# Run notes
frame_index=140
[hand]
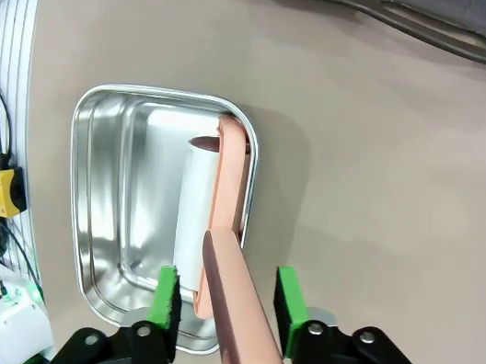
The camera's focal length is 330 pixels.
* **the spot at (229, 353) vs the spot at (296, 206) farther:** The spot at (296, 206)
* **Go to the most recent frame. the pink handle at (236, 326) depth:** 11.1 centimetres
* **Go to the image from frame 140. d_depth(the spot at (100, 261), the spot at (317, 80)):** 4.5 centimetres
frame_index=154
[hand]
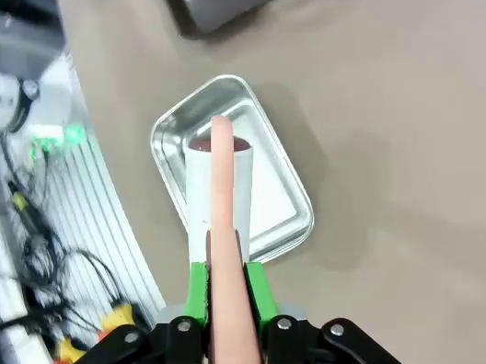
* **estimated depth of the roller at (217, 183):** 16.5 centimetres
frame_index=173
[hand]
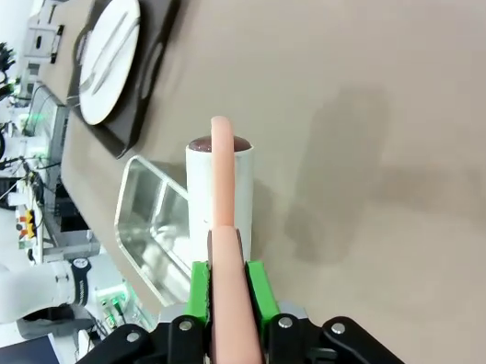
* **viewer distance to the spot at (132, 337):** 9.6 centimetres
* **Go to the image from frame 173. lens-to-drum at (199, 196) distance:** 19.7 centimetres
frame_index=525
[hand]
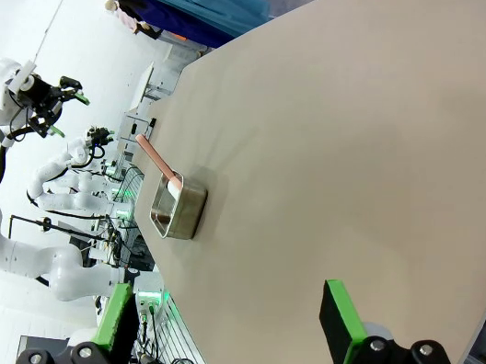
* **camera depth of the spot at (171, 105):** 116.8 centimetres
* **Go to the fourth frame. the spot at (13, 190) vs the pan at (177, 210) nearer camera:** The pan at (177, 210)
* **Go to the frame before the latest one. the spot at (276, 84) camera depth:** 30.9 centimetres
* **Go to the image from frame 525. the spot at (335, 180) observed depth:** 34.4 centimetres
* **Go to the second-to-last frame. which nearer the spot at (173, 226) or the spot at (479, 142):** The spot at (479, 142)
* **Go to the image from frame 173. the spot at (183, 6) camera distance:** 42.7 centimetres
